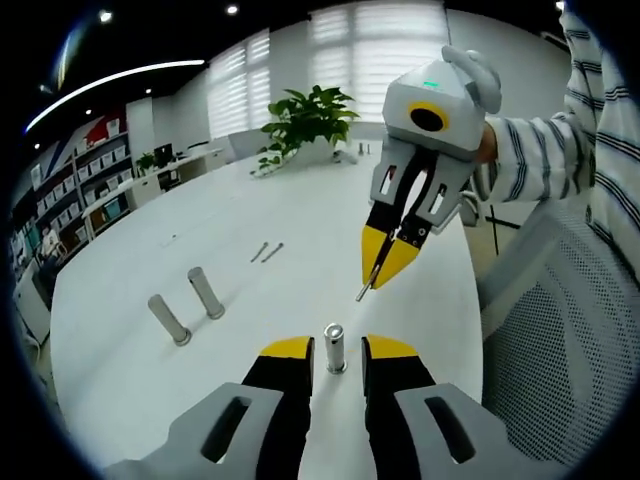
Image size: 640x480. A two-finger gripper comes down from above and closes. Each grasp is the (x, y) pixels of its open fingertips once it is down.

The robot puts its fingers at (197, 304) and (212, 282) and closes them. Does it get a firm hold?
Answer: Yes

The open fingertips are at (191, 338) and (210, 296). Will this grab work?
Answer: No

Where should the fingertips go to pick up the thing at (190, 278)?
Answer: [[190, 301], [219, 284]]

